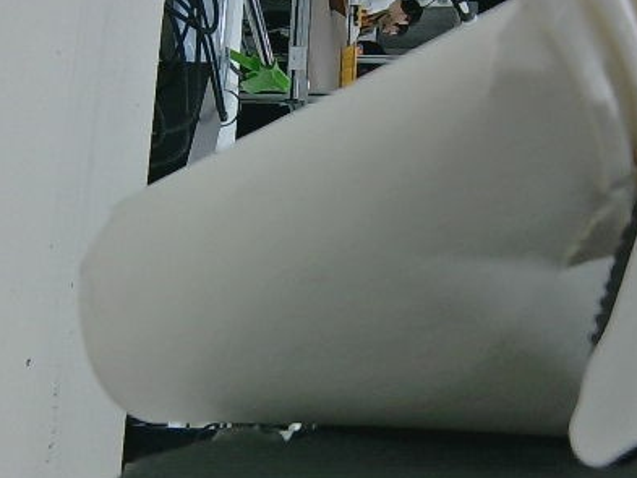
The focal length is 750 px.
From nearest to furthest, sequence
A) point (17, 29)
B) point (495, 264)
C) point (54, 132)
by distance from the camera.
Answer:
point (495, 264) → point (17, 29) → point (54, 132)

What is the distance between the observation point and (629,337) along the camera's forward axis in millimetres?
86

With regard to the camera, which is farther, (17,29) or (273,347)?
(17,29)

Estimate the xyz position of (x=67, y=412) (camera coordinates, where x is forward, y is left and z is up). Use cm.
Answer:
(46.8, 15.2, -10.5)

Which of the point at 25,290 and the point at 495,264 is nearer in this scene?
the point at 495,264

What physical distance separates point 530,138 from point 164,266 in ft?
0.203

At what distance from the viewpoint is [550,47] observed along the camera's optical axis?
95mm

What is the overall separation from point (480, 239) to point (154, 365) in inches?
2.34

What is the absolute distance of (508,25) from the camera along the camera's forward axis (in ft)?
0.327

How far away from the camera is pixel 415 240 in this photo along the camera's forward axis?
0.351 feet

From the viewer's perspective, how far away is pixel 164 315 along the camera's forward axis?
4.92 inches

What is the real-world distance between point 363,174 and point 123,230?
48 millimetres

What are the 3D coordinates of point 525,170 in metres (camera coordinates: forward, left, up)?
(0.101, -0.028, 0.009)

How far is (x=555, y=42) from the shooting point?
0.311ft

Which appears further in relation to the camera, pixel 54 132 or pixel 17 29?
pixel 54 132

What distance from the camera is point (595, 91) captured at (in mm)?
93

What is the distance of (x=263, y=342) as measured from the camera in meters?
0.118

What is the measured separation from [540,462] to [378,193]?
1.68 inches

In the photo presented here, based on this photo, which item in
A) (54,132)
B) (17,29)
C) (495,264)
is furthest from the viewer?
(54,132)

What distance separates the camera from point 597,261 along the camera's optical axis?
0.345 ft

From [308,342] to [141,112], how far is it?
499mm

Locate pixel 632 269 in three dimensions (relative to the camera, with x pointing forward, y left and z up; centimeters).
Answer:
(8.9, -3.8, -0.4)

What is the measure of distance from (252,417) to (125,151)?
0.450m
